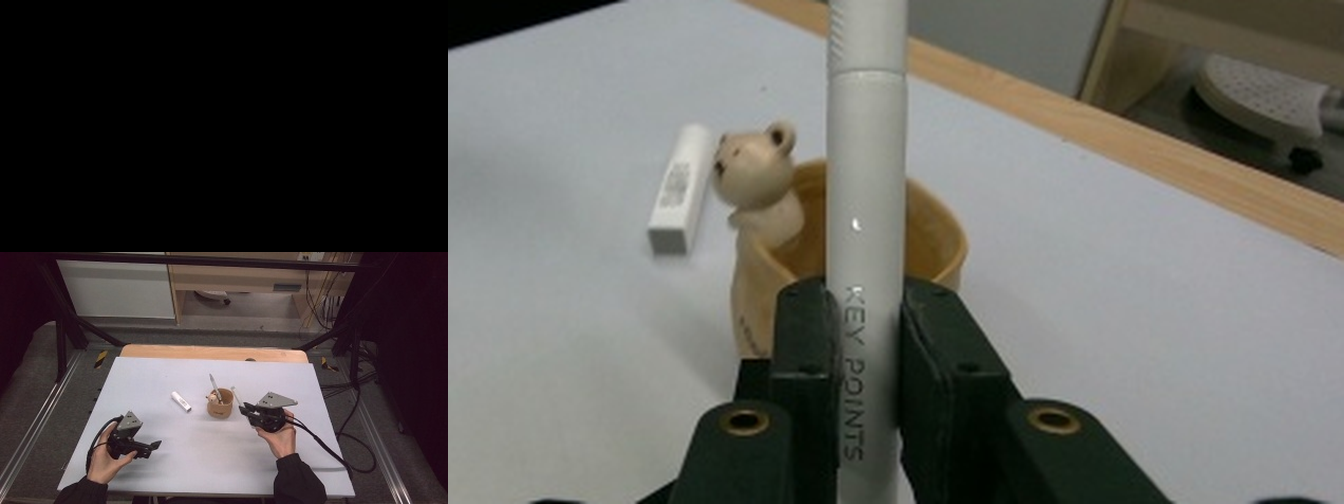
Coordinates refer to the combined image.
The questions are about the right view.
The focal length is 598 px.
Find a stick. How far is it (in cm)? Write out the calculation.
Location: (682, 190)
Edges: (660, 185), (703, 196)
Span in the image = sqrt((703 - 660)^2 + (196 - 185)^2) = 44 px
Actual span: about 2.2 cm
Distance = focal length * actual span / span in the image = 598 * 2.2 / 44 = 29.9 cm
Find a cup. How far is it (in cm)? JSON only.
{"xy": [929, 250], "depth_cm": 21.1}
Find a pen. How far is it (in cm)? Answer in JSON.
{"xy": [865, 233], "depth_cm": 9.2}
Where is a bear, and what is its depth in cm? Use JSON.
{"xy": [753, 168], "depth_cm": 18.0}
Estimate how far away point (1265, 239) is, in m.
0.31
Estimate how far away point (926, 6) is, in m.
1.52
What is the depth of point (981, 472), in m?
0.07
